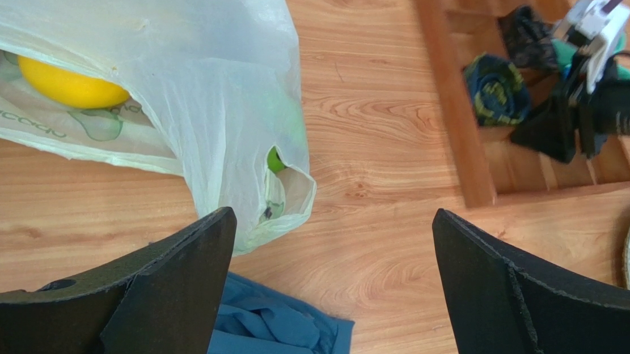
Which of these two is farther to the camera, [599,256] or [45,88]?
[599,256]

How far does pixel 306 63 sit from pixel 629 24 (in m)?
0.679

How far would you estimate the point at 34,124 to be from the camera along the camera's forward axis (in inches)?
11.60

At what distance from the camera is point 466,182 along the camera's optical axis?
1.442ft

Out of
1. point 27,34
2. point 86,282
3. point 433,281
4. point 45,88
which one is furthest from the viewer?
point 433,281

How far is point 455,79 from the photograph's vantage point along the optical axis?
0.445 meters

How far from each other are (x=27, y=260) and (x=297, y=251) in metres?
0.225

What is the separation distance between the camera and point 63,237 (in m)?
0.321

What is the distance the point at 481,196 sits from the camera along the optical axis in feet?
1.362

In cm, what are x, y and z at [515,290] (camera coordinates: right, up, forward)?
(4.5, -2.6, 8.0)

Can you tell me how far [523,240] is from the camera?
45.2 centimetres

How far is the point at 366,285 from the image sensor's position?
0.380 metres

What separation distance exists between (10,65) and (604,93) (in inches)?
21.57

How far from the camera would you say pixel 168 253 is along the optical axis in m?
0.097

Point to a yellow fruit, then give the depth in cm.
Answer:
(70, 84), 30.5 cm

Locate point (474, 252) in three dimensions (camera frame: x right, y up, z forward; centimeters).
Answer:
(4.6, -2.2, 10.5)

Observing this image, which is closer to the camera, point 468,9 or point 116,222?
point 116,222

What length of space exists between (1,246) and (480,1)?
61.8cm
